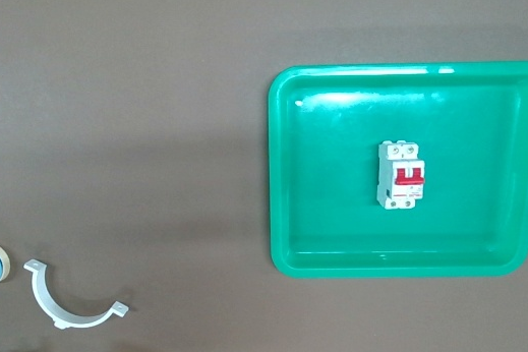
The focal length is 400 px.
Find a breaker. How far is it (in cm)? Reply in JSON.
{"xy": [401, 173], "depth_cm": 44.1}
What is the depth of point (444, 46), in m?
0.463
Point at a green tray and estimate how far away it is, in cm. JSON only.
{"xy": [478, 117], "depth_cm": 48.3}
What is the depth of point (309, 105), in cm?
48.6
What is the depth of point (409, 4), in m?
0.452
